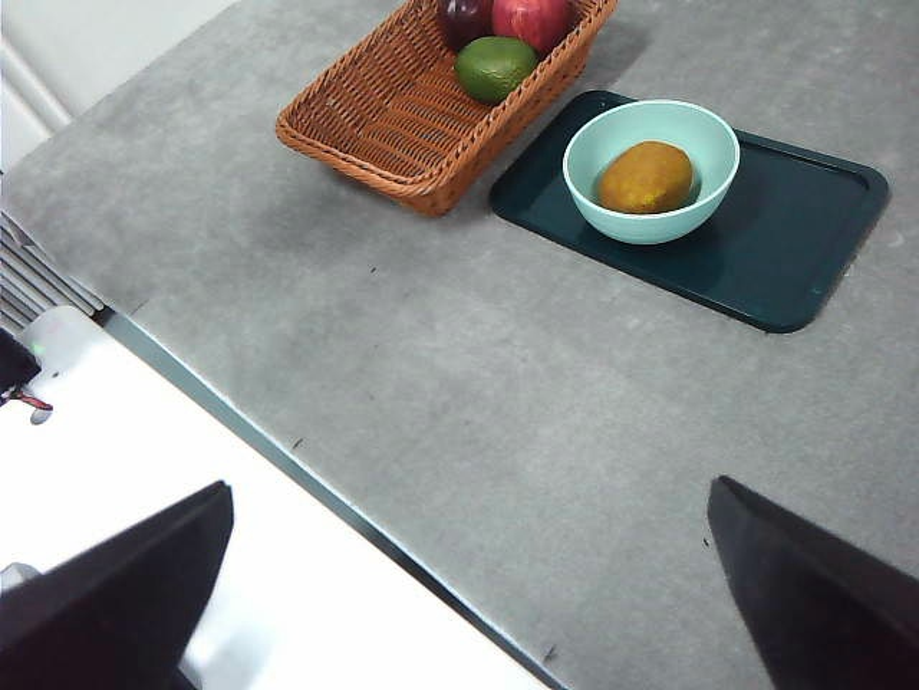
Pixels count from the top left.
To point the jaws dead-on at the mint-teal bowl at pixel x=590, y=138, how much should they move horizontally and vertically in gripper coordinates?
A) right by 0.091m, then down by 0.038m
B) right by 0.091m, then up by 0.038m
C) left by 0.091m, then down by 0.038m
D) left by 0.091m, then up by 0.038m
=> B
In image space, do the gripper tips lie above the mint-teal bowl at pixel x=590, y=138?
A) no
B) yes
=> A
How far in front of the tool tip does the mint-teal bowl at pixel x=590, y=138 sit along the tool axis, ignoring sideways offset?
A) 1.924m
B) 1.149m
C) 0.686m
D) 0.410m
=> D
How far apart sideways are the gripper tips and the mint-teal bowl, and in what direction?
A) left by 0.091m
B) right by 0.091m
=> B
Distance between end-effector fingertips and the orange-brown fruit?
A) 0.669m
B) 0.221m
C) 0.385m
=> C
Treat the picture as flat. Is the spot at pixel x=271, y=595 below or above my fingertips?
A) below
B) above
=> A
